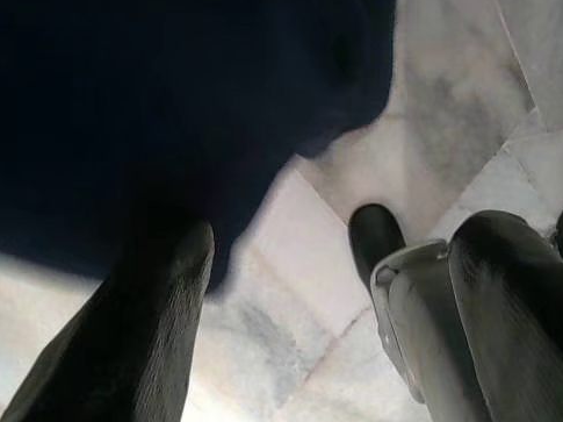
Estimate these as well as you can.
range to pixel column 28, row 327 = 68.4 centimetres
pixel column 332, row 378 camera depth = 63.7 centimetres
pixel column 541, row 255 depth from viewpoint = 7.9 centimetres
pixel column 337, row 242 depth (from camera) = 62.2 centimetres
